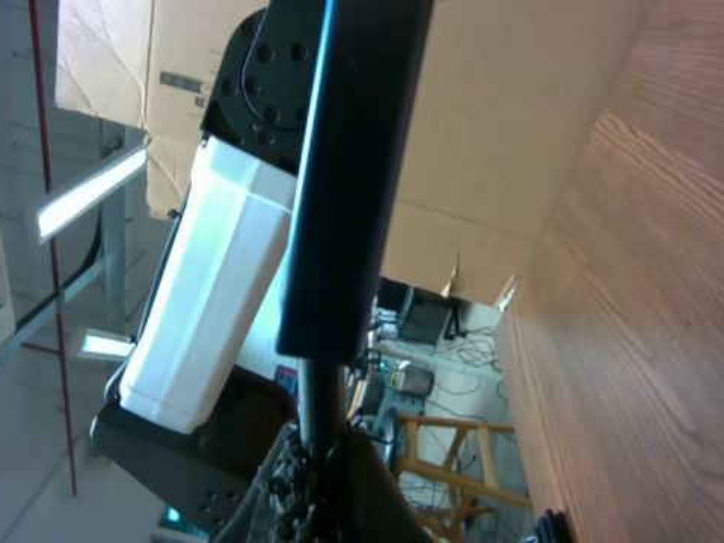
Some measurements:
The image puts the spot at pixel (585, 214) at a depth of 66.6 cm.
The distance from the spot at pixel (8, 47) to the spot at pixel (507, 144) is 337.5 cm.
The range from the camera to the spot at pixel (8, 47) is 284.3 cm.
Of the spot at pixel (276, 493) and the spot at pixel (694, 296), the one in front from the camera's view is the spot at pixel (276, 493).
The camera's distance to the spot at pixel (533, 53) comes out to 69.1 cm.
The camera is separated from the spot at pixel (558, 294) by 68.0 cm.
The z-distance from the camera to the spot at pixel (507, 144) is 74.8 cm.
